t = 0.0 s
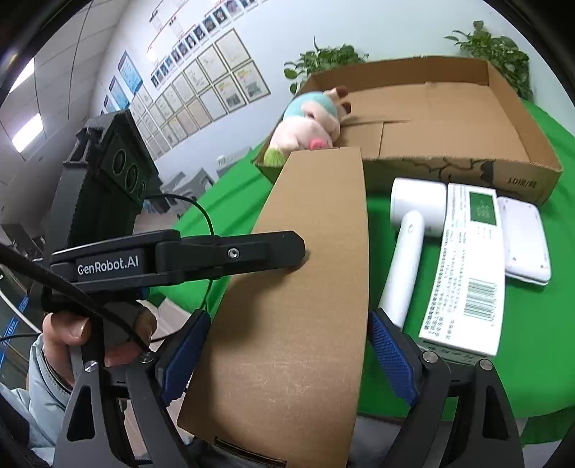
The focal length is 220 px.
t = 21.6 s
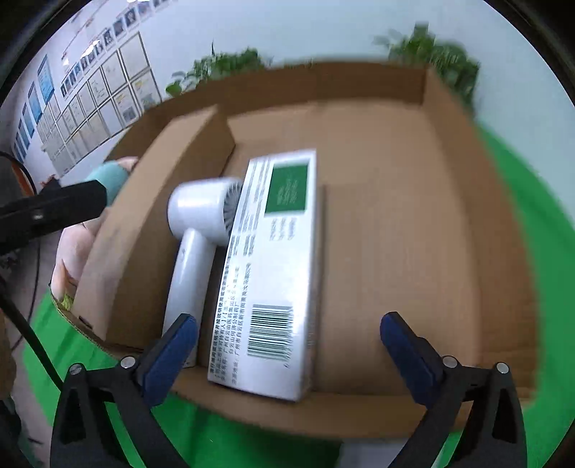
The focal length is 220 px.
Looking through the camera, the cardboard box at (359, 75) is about 21.0 centimetres away.
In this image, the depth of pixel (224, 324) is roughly 11.7 centimetres.
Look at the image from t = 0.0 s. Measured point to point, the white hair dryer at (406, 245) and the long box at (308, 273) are 10.8 centimetres apart.
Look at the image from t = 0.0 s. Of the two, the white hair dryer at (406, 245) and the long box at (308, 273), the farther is the white hair dryer.
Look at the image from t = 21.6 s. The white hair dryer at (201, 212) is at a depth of 14.9 centimetres.
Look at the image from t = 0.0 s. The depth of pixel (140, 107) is 213.4 centimetres.
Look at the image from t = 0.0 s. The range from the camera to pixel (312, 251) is 13.0 centimetres.
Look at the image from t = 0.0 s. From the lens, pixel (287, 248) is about 11.7 centimetres away.
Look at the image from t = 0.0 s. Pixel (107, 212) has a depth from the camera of 10.5 centimetres.
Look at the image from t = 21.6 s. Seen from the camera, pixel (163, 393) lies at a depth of 6.2 centimetres.
